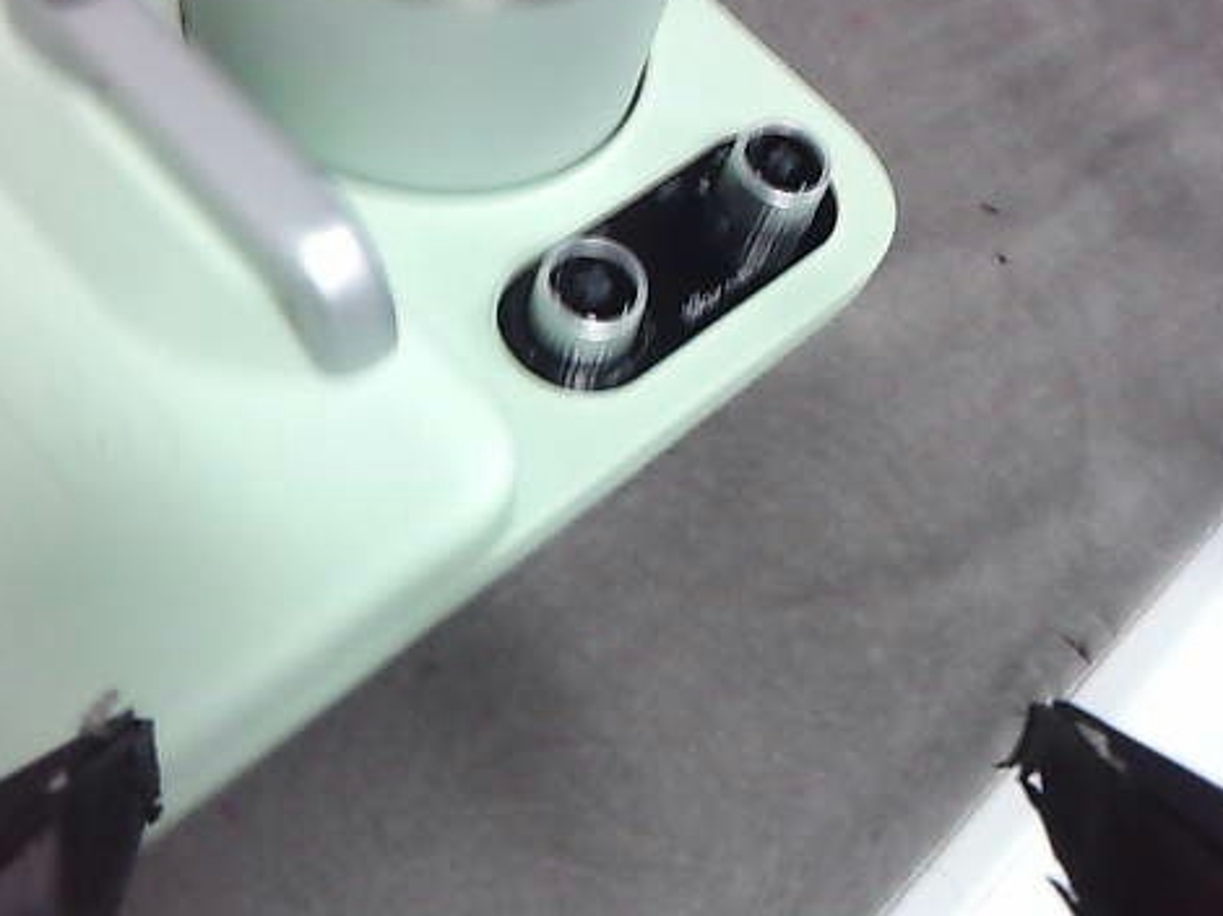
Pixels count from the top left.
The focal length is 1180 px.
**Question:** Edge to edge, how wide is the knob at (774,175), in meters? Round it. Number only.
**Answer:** 0.03

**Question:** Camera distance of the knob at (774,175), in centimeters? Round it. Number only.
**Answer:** 38

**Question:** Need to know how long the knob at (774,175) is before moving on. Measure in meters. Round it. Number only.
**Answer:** 0.05

